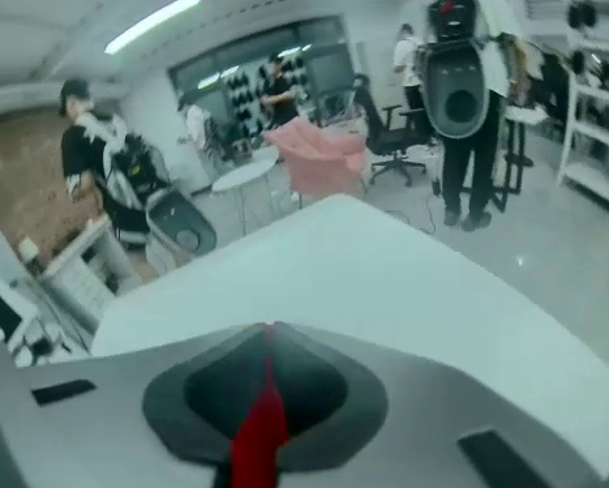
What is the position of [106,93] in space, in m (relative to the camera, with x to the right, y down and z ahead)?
(-3.372, -2.645, 1.770)

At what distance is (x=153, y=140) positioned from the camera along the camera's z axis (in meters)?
2.927

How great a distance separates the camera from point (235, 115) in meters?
3.298

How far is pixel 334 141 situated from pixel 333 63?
2960 mm

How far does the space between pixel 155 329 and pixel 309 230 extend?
1.040ft

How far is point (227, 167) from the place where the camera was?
11.350 feet

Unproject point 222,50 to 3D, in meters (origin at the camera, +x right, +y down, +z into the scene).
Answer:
(-1.403, -3.681, 2.495)

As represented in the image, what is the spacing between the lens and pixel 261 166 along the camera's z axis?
1317 millimetres

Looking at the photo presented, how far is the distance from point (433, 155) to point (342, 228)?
2.751m

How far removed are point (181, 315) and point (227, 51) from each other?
4.550 meters

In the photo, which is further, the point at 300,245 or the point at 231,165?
the point at 231,165

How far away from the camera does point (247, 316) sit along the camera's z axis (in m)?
0.248

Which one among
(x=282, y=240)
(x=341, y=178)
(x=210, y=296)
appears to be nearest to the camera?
(x=210, y=296)

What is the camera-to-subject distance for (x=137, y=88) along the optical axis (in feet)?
7.428

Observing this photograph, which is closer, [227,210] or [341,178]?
[341,178]

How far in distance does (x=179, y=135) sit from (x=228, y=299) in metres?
4.269

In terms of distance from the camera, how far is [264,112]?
3395mm

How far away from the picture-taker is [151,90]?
94.90 inches

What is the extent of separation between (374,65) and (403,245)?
4.015 metres

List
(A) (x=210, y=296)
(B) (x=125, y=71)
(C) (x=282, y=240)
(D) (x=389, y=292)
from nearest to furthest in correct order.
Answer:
1. (D) (x=389, y=292)
2. (A) (x=210, y=296)
3. (C) (x=282, y=240)
4. (B) (x=125, y=71)

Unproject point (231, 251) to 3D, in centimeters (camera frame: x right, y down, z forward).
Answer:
(-14.2, 1.5, 36.6)

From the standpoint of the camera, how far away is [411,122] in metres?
1.646
